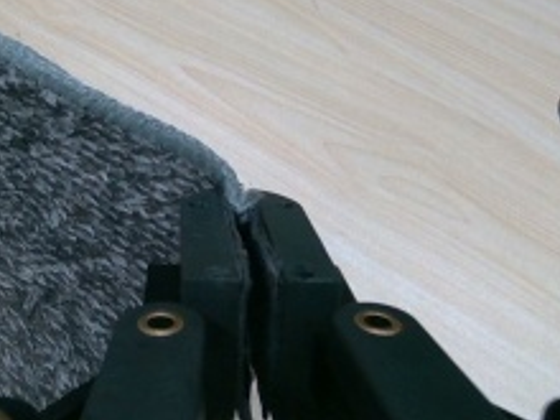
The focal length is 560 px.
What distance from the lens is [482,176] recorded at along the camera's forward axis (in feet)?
0.792

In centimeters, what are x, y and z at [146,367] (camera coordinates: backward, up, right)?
(-6.0, -1.7, -1.5)

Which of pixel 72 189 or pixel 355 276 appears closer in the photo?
pixel 72 189

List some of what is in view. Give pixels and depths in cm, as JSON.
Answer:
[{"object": "table", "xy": [416, 47], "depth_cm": 27.4}]

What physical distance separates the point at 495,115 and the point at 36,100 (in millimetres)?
212

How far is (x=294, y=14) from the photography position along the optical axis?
0.275m

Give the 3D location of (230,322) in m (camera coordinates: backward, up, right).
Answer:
(-0.075, -0.015, -0.007)

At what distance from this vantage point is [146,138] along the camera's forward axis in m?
0.093

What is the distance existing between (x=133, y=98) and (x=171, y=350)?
193 millimetres

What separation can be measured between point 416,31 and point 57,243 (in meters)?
0.227

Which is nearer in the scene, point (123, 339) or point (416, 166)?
point (123, 339)

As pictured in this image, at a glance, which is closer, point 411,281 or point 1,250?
point 1,250

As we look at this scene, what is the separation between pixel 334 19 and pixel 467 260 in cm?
13.2

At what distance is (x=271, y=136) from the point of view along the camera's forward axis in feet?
0.777

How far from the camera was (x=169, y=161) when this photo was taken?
0.305 feet

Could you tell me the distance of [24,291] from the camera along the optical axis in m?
0.107

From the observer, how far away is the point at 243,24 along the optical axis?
26.7 cm

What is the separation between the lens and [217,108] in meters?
0.240
